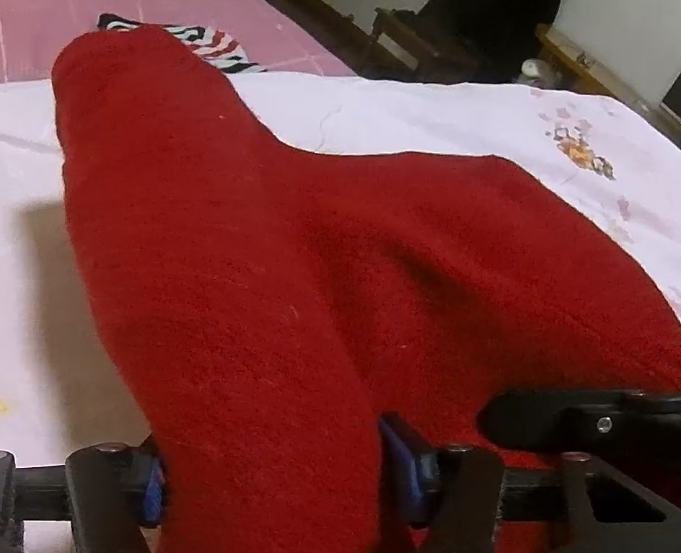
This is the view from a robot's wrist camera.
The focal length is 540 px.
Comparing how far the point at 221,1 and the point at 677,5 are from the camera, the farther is the point at 677,5.
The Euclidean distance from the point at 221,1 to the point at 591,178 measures 1014 millimetres.
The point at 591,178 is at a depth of 545 millimetres.
